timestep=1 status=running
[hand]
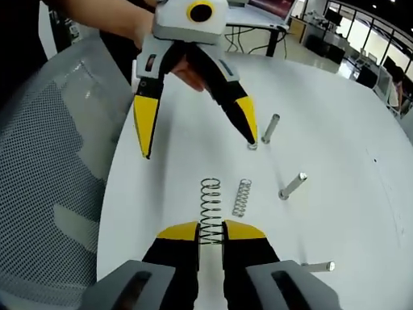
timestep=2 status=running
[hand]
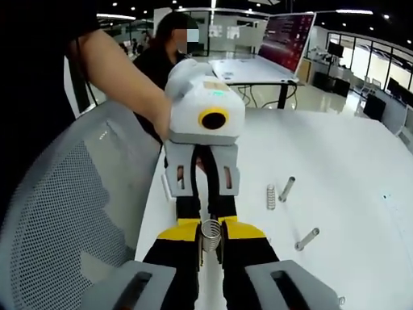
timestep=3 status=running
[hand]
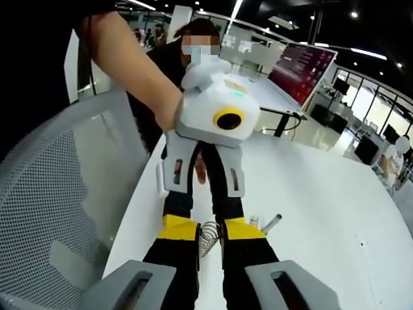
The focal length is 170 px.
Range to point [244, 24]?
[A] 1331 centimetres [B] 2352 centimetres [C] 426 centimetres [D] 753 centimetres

C

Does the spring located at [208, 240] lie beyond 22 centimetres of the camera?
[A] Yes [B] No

B

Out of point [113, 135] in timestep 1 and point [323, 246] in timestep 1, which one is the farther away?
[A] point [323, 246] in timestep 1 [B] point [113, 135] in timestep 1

B

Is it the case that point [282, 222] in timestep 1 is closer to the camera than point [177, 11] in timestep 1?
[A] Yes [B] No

B

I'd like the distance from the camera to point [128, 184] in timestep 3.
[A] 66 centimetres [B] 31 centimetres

B

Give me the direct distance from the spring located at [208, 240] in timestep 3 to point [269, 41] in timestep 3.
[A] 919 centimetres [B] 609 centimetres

B

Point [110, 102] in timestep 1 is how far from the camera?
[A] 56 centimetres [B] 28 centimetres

B

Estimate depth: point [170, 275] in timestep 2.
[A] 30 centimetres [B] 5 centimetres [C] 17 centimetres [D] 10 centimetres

B

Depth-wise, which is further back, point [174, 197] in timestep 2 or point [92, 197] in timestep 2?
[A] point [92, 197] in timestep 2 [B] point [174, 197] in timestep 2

A

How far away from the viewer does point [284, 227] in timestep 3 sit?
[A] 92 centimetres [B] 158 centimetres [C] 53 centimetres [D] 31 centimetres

D

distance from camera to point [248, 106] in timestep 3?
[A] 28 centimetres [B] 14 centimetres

B

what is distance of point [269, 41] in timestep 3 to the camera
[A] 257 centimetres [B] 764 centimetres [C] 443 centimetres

C

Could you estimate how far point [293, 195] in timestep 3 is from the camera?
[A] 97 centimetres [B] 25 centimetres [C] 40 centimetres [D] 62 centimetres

C

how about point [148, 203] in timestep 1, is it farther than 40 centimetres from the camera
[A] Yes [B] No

B

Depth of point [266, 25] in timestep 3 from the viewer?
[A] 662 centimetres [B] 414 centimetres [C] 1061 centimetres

B

